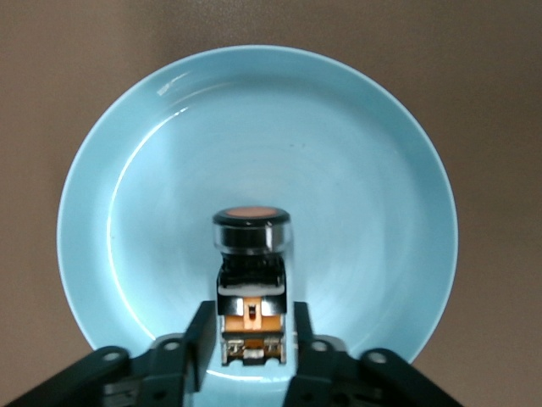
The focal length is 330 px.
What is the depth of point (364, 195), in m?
0.162
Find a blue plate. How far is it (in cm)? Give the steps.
Position in the image: (275, 126)
Edge pixels: (61, 197), (453, 205)
Apparent size = sqrt((453 - 61)^2 + (205 - 197)^2) = 392 px
Actual size ≈ 17.9 cm
Depth = focal length * actual size / apparent size = 330 * 17.9 / 392 = 15.1 cm
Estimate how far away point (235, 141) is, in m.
0.156
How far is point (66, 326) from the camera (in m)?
0.177
